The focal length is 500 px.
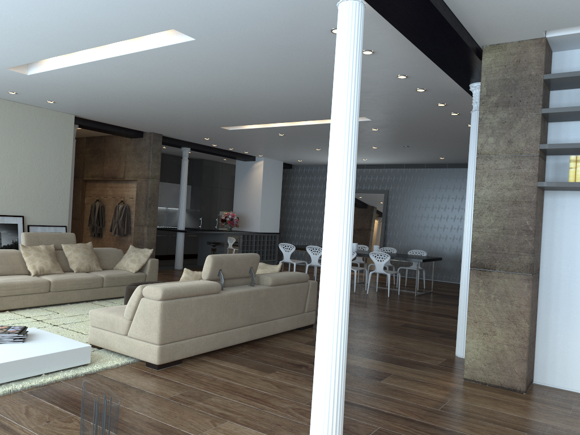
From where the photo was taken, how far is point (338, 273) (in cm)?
283

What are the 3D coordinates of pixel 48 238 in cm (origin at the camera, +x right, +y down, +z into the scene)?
(-347, 30, 723)

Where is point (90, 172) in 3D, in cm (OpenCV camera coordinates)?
(-464, -105, 1170)

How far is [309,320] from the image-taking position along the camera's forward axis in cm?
621

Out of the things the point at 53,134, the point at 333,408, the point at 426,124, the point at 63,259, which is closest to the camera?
the point at 333,408

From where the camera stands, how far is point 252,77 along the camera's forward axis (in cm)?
595

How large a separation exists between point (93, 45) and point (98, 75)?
1.22 m

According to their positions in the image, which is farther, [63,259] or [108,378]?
[63,259]

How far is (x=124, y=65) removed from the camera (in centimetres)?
579

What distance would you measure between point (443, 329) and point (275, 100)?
12.7 ft

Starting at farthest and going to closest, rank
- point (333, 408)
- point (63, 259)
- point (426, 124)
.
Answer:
point (426, 124) > point (63, 259) > point (333, 408)

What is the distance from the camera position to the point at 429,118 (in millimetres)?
7595

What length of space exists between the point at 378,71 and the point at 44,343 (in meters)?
4.18

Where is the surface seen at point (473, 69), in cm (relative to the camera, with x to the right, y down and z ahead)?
(178, -143, 486)

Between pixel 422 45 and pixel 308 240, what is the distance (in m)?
10.9

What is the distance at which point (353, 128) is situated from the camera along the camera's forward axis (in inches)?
112

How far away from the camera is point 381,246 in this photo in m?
13.5

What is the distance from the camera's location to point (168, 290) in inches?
169

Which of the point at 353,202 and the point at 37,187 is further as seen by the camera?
the point at 37,187

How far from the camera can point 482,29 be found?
413 centimetres

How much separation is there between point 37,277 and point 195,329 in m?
3.22

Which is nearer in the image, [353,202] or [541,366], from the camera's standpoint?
[353,202]

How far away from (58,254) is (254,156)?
7.34 meters
